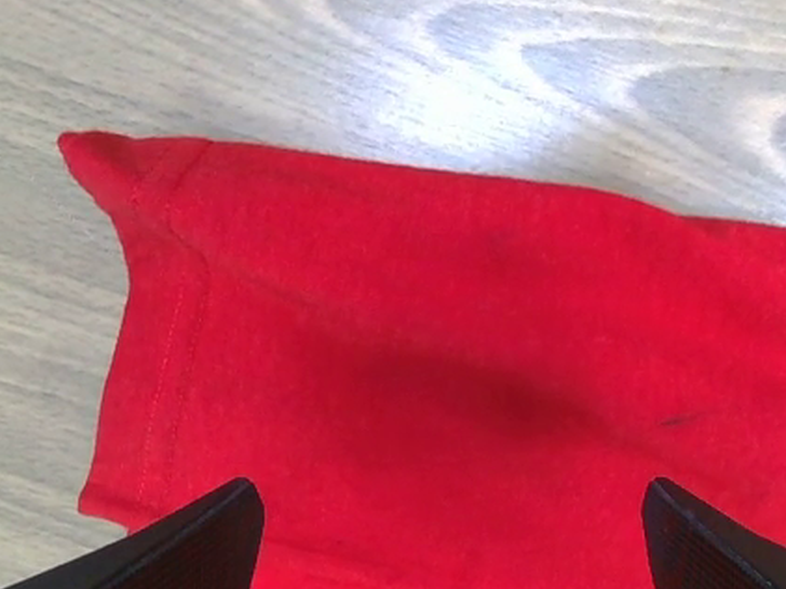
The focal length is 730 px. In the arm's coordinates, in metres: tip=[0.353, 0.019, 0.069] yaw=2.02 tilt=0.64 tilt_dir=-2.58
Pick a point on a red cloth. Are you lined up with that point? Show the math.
Red cloth: pixel (449, 368)
Where the gripper would land, going straight down: (472, 426)
Offset right in the image ≈ -0.006 m
Offset up in the image ≈ 0.016 m
Image right, in the arm's axes = (cos(yaw), sin(yaw)) = (cos(2.02), sin(2.02)) = (-0.434, 0.901)
Image up, in the arm's axes = (-sin(yaw), cos(yaw)) = (-0.901, -0.434)
Move = offset right × image right + offset up × image up = -0.006 × (-0.434, 0.901) + 0.016 × (-0.901, -0.434) = (-0.012, -0.012) m
Goal = tip + move = (0.353, 0.019) + (-0.012, -0.012) = (0.341, 0.007) m
Distance to move = √((-0.012)² + (-0.012)²) = 0.017 m
Lined up (within 0.02 m)? 0.017 < 0.02, so yes
